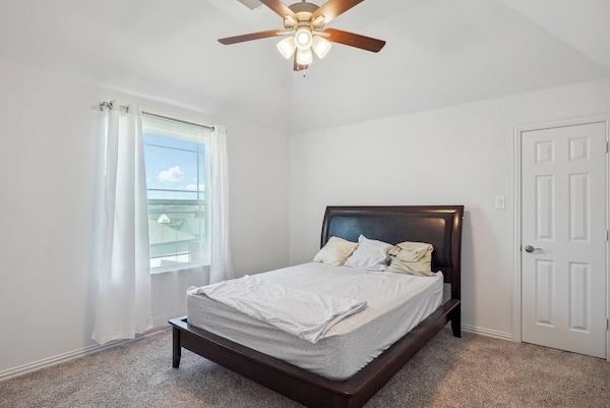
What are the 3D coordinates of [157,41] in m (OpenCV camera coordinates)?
(-1.35, -1.48, 2.99)

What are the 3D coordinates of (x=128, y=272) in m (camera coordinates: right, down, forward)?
(-1.66, 0.64, 3.07)

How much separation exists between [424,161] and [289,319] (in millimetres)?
2649

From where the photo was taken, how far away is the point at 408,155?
3927 millimetres

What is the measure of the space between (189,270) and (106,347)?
1076mm

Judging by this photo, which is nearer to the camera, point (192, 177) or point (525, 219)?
point (525, 219)

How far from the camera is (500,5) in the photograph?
2612 mm

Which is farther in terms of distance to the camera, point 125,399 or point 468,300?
point 468,300

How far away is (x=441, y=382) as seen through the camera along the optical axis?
8.01ft

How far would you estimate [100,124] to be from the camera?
307 centimetres

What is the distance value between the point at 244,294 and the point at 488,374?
2032 millimetres

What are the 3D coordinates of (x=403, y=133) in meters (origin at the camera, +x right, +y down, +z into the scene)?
(1.20, -0.86, 3.97)

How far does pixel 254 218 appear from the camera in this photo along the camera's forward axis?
461 cm

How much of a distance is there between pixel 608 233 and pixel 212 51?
13.2 feet

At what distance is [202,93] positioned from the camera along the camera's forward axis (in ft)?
12.2

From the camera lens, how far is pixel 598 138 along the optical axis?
9.28 feet

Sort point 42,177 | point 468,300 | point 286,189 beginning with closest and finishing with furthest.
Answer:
point 42,177
point 468,300
point 286,189

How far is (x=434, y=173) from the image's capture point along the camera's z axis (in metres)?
3.73

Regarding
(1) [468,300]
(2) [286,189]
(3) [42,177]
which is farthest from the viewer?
(2) [286,189]

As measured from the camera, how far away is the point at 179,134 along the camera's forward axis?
3734 mm

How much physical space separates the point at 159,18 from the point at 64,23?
70 centimetres

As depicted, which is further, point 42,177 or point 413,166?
point 413,166

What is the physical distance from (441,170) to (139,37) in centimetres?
330
